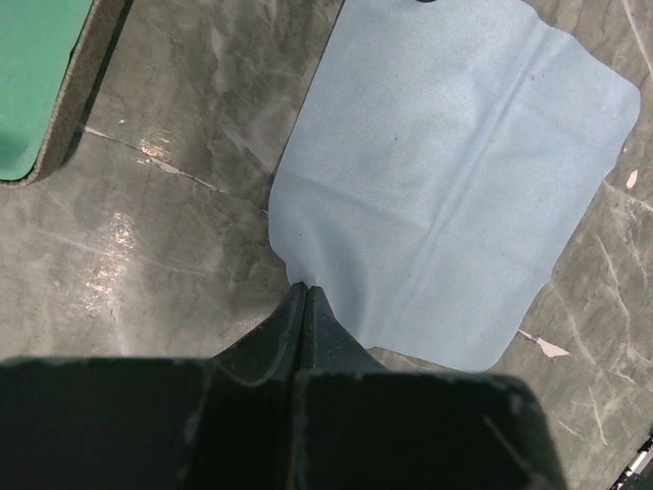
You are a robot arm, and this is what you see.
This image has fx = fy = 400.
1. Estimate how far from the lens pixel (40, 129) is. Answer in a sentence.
Along the camera's viewing axis, pixel (40, 129) is 10.1 cm out.
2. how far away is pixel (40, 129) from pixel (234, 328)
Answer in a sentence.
The straight-line distance between pixel (234, 328) and pixel (40, 129) is 8.8 cm.
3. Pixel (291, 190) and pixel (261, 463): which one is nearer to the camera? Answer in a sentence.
Between pixel (291, 190) and pixel (261, 463), the one more in the foreground is pixel (261, 463).
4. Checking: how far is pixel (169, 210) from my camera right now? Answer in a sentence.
Relative to the camera, pixel (169, 210) sits at a depth of 13.3 cm.
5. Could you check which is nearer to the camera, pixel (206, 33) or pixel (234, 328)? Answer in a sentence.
Between pixel (206, 33) and pixel (234, 328), the one more in the foreground is pixel (206, 33).
